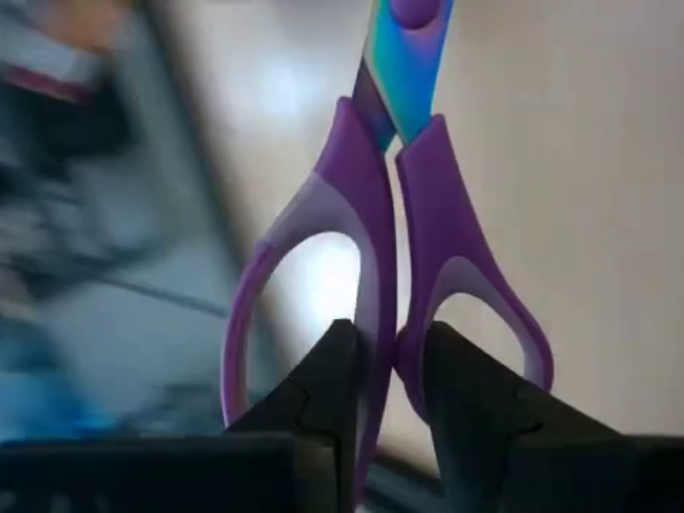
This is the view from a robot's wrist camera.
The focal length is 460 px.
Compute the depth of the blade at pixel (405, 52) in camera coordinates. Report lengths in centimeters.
The depth is 8.7 centimeters.
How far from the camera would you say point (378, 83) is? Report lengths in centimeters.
Depth: 8.8 centimeters.
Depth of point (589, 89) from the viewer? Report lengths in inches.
6.6 inches.
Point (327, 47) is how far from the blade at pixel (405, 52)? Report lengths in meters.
The distance is about 0.170 meters.
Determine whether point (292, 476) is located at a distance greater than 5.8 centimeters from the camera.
no
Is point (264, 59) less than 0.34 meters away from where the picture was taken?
yes
